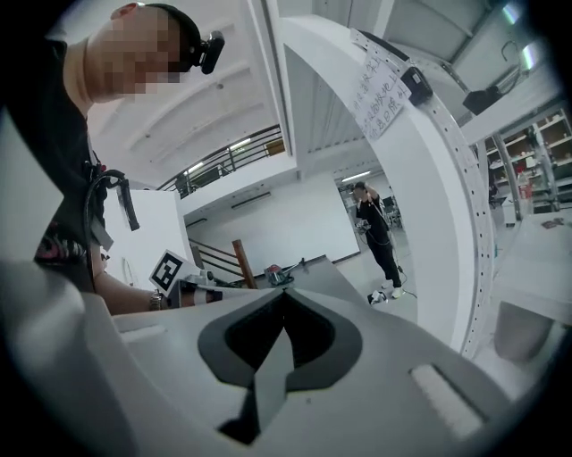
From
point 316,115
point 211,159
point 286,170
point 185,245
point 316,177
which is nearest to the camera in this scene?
point 185,245

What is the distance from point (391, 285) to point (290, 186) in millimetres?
3528

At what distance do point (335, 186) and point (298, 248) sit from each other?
2215 millimetres

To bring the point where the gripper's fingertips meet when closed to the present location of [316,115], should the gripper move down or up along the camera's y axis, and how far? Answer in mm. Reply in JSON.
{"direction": "up", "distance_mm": 1739}

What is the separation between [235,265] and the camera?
2.965m

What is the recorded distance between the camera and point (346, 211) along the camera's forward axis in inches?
154.10

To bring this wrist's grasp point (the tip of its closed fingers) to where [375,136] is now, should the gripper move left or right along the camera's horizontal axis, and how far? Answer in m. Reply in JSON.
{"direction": "right", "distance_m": 0.341}

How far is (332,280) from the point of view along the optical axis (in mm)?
2284

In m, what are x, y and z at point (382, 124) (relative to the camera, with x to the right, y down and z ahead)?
(0.323, -0.336, 0.339)

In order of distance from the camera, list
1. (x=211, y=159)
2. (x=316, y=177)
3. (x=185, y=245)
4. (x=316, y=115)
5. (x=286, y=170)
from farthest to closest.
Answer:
(x=316, y=177), (x=211, y=159), (x=286, y=170), (x=316, y=115), (x=185, y=245)

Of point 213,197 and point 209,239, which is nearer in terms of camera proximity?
point 213,197

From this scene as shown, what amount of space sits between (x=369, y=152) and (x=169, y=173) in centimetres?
806.0

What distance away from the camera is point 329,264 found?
10.454 ft

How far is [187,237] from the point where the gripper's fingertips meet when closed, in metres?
1.902

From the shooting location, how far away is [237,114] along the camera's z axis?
165.98 inches

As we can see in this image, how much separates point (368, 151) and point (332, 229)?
2724 millimetres

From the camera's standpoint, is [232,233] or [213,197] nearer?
[213,197]

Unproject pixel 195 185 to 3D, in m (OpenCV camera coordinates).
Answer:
(-2.585, -1.088, 3.334)

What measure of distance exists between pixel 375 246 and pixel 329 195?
253.3cm

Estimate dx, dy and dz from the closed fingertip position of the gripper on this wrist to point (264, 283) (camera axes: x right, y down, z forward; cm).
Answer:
(-59.2, 155.3, 330.5)

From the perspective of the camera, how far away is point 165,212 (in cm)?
135.3

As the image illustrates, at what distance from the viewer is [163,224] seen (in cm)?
130.0

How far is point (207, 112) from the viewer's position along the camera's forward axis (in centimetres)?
361.4

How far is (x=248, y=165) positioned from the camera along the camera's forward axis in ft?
9.586

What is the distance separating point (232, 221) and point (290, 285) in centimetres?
262.9

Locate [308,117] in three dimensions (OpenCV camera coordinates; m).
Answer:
(0.297, -1.420, 1.520)

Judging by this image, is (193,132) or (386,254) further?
(193,132)
